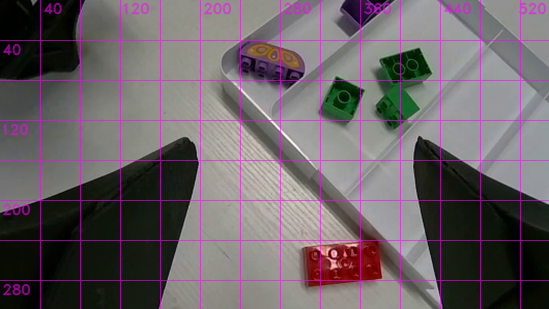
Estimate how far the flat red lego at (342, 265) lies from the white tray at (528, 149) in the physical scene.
24.1 cm

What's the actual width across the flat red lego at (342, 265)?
3.0 cm

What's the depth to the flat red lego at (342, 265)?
34.0 cm

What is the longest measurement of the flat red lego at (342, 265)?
6.5 cm

